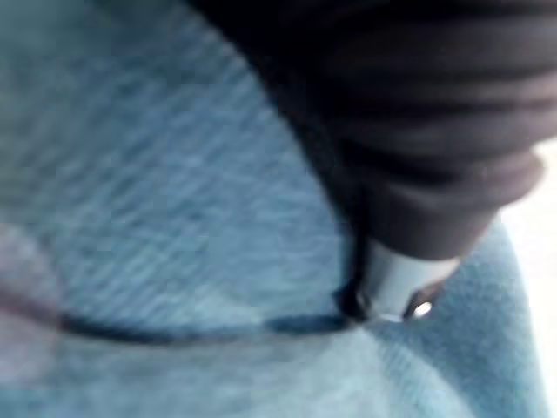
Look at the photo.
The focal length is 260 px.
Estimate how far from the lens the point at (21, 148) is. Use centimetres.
Around 9.6 centimeters.
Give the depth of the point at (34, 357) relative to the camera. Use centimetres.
Around 9.6 centimeters.
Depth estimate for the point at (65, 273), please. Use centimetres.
Around 10.4 centimeters.
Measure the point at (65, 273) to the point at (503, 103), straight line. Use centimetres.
Around 17.7 centimeters.
